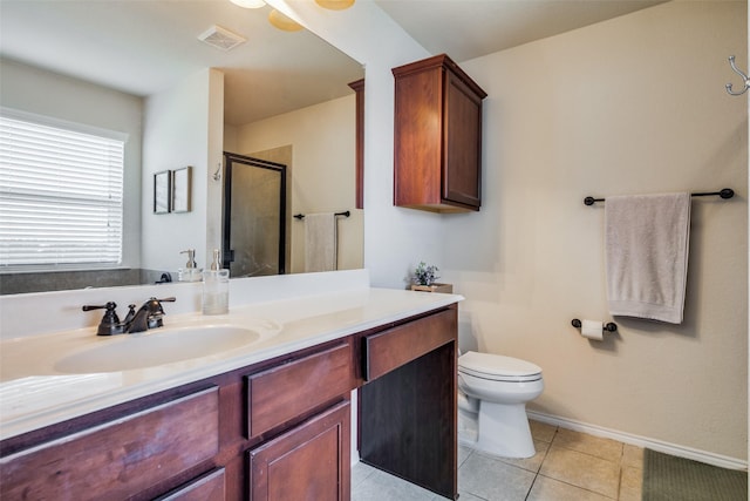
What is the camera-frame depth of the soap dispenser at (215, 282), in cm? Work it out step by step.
Edge pixels: (217, 249), (214, 315)
Actual span parallel to the image plane ≈ 20.9 cm
Apparent span = √((217 - 214)² + (315 - 249)²) = 66 px
Focal length ≈ 370 px
Distance from the camera = focal length × actual span / apparent span = 370 × 20.9 / 66 = 117.2 cm
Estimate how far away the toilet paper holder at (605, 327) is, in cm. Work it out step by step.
Edge pixels: (570, 323), (617, 328)
Actual span parallel to the image plane ≈ 26.0 cm
Apparent span = √((617 - 570)² + (328 - 323)²) = 47 px
Distance from the camera = focal length × actual span / apparent span = 370 × 26.0 / 47 = 204.7 cm
